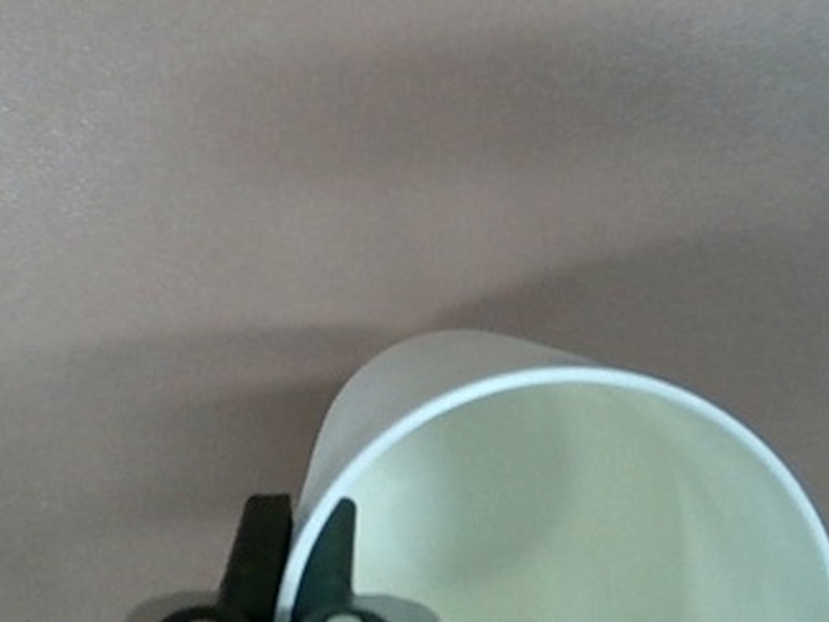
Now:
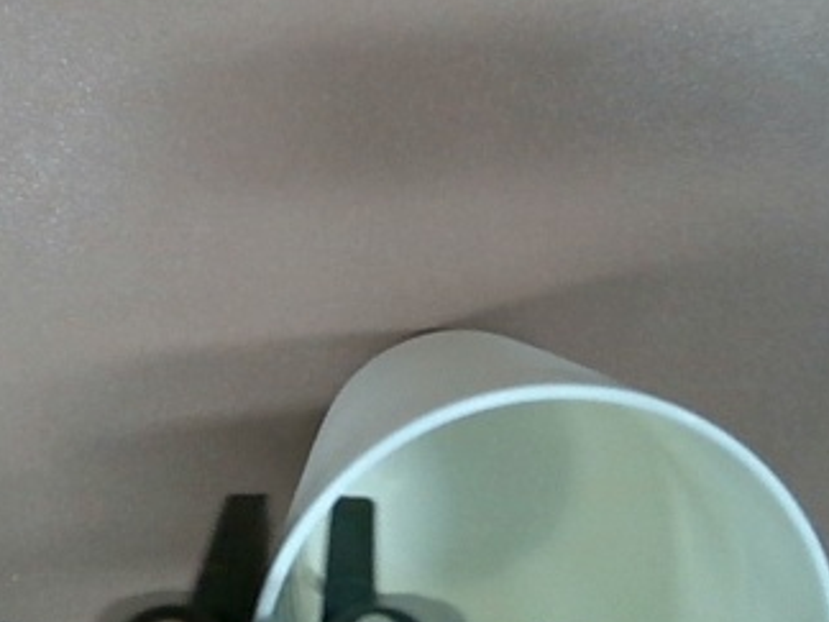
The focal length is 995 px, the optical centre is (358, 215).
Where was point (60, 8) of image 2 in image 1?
[83, 3]
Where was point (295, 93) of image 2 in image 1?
[289, 76]
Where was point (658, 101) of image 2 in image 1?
[609, 82]
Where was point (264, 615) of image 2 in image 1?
moved
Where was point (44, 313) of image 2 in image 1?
[70, 270]
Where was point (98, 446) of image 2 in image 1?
[117, 387]
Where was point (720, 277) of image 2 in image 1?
[665, 238]
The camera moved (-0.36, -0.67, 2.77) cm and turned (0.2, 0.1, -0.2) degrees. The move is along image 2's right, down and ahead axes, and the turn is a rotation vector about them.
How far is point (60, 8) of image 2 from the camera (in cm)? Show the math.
In image 1: (83, 3)
Lens distortion: small
Corrected for the turn = (83, 3) rotated by (-0.2, -0.1, 0.2) degrees = (82, 6)
Disparity in x = 82 - 60 = 22 px
Pixels from centre = 82 - 358 = -276 px
Depth = (focal length * move right - pixels from centre * move ahead) / disparity = (995 * (-0.36) - (-276) * 2.77) / 22 = (-358.2 - (-764.52)) / 22 = 406.32 / 22 = 18.5 cm
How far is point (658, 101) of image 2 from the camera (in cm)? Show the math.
In image 1: (609, 82)
Lens distortion: small
Corrected for the turn = (609, 82) rotated by (-0.2, -0.1, 0.2) degrees = (607, 86)
Disparity in x = 607 - 658 = -51 px
Pixels from centre = 607 - 358 = 249 px
Depth = (focal length * move right - pixels from centre * move ahead) / disparity = (995 * (-0.36) - 249 * 2.77) / (-51) = (-358.2 - 689.73) / (-51) = -1047.93 / (-51) = 20.5 cm
